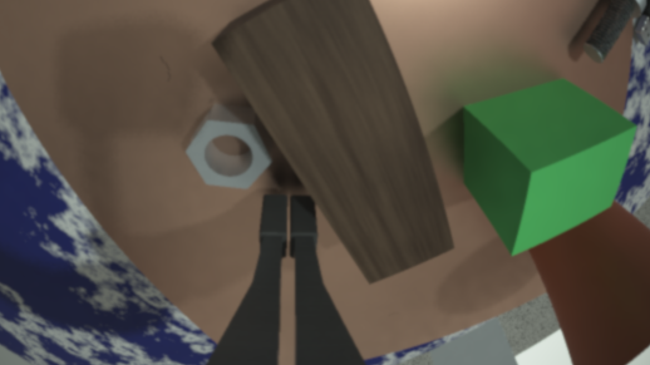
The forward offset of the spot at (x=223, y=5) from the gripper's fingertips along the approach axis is 0.3 in.
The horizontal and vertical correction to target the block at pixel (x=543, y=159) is 3.0 in right and 1.7 in up.
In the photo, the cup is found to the right of the gripper.
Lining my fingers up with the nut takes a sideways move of 0.9 in left.
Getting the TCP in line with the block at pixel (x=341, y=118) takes 0.5 in right and 2.0 in up.
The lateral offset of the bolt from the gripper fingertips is 5.4 in right.
